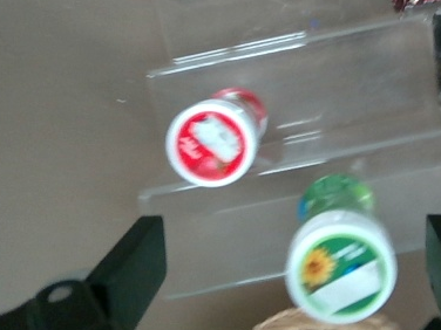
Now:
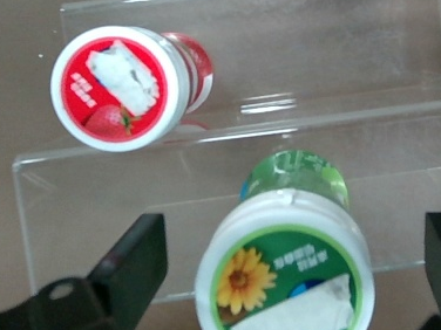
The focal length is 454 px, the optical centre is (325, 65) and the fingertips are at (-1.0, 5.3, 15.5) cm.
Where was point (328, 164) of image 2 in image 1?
[357, 183]
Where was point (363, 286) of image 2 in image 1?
[387, 265]
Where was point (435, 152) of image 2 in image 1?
[433, 166]
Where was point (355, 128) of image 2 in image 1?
[374, 155]
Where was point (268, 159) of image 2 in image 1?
[315, 182]
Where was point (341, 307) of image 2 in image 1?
[374, 279]
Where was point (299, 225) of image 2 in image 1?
[346, 233]
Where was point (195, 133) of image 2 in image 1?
[263, 166]
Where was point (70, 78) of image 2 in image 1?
[180, 141]
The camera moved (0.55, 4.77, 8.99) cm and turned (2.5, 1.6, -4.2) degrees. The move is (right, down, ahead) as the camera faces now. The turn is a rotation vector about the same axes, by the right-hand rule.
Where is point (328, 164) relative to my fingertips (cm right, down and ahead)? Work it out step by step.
Match in image 1: (357, 183)
Lens distortion: small
Corrected for the turn = (357, 183) rotated by (-2.5, -1.6, 4.2) degrees = (335, 206)
Shift in y = 206 - 164 = 42 px
Pixels from centre = 206 - 65 = 141 px
Depth = (focal length · move down - pixels from centre · move ahead) / shift = (454 · 4.77 - 141 · 8.99) / 42 = (2165.58 - 1267.59) / 42 = 897.99 / 42 = 21.4 cm
Right of the camera = (x - centre x) · depth / focal length = (328 - 325) · 21.4 / 454 = 0.1 cm
Down from the camera = (y - centre y) · depth / focal length = (164 - 65) · 21.4 / 454 = 4.7 cm
From the fingertips = (right, down, depth) - fingertips = (0.1, 4.7, 21.4) - (-1.0, 5.3, 15.5) = (1.1, -0.6, 5.9) cm
Would the fingertips close on that exact spot? no
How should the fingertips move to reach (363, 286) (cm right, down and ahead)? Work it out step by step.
Match in image 1: (387, 265)
Lens distortion: small
Corrected for the turn = (387, 265) rotated by (-2.5, -1.6, 4.2) degrees = (360, 292)
Shift in y = 292 - 286 = 6 px, too small to triangulate
Depth ≈ 13.6 cm
Right of the camera = (x - centre x) · depth / focal length = (363 - 325) · 13.6 / 454 = 1.1 cm
Down from the camera = (y - centre y) · depth / focal length = (286 - 65) · 13.6 / 454 = 6.6 cm
From the fingertips = (right, down, depth) - fingertips = (1.1, 6.6, 13.6) - (-1.0, 5.3, 15.5) = (2.1, 1.3, -1.9) cm
Would the fingertips close on that exact spot? maybe
